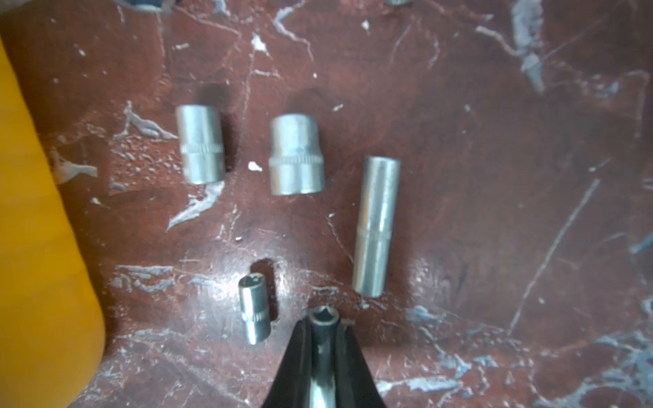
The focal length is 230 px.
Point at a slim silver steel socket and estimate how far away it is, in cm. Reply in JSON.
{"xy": [375, 216], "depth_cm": 7.8}
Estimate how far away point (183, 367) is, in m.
0.114
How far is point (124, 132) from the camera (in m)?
0.093
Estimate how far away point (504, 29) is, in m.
0.072
